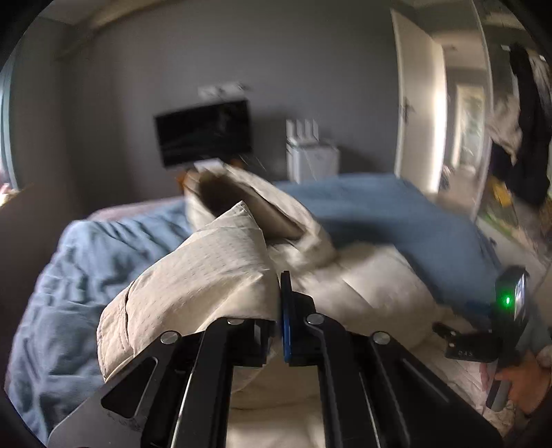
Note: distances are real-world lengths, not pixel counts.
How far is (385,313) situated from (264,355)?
34.5cm

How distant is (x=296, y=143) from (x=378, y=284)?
1.40 metres

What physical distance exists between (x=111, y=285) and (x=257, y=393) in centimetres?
44.9

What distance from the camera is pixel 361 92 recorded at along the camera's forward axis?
1477mm

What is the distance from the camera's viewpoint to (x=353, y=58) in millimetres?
1320

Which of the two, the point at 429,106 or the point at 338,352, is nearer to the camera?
the point at 338,352

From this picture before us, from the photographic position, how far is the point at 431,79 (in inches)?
50.94

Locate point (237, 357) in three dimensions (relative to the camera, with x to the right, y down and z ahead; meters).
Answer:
(-0.014, 0.047, 0.065)

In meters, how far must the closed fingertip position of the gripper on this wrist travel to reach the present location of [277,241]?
0.33

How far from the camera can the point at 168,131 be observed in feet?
4.30

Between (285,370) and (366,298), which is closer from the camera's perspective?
(285,370)

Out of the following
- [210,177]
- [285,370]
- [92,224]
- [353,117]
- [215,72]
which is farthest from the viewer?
[353,117]

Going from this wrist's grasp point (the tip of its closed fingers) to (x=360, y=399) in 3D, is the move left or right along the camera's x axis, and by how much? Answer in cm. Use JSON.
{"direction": "right", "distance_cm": 2.3}

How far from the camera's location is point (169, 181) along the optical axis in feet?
5.22

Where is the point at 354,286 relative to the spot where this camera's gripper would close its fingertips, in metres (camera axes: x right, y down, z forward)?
(0.151, 0.083, 0.253)

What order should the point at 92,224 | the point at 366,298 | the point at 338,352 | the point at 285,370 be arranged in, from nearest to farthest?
the point at 338,352, the point at 285,370, the point at 366,298, the point at 92,224

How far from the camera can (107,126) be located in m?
1.25

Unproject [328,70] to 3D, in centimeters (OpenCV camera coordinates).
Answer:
(42.7, -128.9, 138.1)

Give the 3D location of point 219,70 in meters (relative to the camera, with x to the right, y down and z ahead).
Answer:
(-0.444, -1.223, 1.302)

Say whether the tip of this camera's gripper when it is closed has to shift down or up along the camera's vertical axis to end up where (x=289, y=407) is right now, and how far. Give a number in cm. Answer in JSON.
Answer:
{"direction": "down", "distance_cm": 21.4}

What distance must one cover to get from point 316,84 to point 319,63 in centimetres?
19.5

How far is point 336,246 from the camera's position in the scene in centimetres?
51.7

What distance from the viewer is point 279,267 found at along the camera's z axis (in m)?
0.43

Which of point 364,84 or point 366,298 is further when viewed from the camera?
point 364,84

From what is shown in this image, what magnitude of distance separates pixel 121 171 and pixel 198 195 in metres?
1.62

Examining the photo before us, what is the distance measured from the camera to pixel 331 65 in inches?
53.61

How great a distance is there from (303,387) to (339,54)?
2.05m
